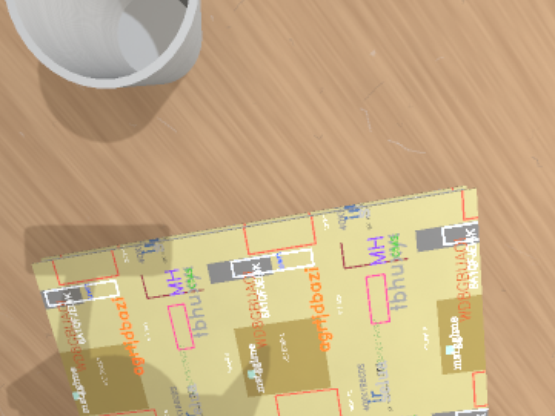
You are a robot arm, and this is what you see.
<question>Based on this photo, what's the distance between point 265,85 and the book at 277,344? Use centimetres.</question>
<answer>approx. 14.6 cm</answer>
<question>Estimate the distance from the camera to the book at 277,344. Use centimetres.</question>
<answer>approx. 23.3 cm</answer>
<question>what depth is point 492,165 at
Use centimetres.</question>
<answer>approx. 23.2 cm</answer>
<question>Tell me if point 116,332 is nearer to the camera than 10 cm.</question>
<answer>no</answer>
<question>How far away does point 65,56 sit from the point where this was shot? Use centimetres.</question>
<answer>approx. 14.6 cm</answer>
